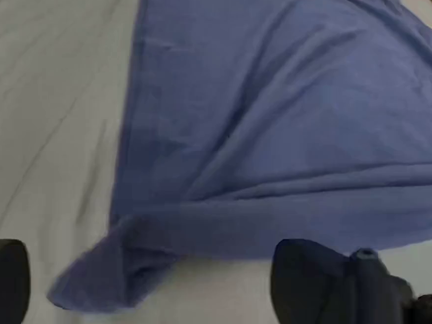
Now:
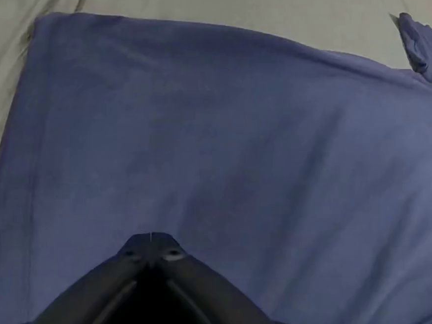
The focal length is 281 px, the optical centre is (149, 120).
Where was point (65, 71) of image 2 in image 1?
[157, 15]
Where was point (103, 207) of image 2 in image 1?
[192, 68]
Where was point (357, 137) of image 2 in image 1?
[340, 53]
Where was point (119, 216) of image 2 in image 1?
[202, 72]
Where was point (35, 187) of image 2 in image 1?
[150, 61]
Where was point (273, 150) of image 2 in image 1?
[284, 52]
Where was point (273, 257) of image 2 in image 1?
[296, 99]
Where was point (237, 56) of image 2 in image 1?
[255, 12]
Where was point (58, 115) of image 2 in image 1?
[157, 33]
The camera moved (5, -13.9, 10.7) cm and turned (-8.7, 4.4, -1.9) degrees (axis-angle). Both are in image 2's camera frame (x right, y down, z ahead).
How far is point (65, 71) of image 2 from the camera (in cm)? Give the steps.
In image 1: (157, 15)
Lens distortion: too large to triangulate
Estimated depth ≈ 19.4 cm
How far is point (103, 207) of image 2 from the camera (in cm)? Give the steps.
In image 1: (192, 68)
Lens distortion: small
Without the rotation = (192, 68) rotated by (8.7, -4.4, 1.9) degrees = (174, 24)
Parallax in y = 24 - 207 = -183 px
Pixels from centre = 24 - 120 = -96 px
Depth = (focal length · move down - pixels from centre · move ahead) / parallax = (281 · (-13.9) - (-96) · 10.7) / (-183) = (-3905.9 - (-1027.2)) / (-183) = -2878.7 / (-183) = 15.7 cm
